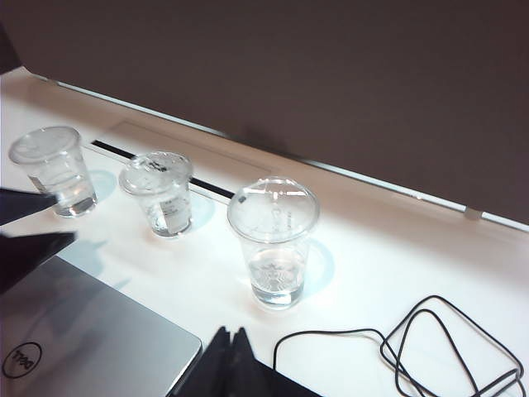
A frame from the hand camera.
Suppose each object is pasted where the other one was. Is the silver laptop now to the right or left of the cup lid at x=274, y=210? right
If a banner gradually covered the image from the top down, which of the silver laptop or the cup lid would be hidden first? the cup lid
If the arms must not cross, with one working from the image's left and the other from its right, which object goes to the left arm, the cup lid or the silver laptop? the silver laptop
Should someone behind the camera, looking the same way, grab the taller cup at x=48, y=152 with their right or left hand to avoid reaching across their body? left
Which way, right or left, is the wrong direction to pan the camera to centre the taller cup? right
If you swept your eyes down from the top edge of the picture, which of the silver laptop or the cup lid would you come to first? the cup lid
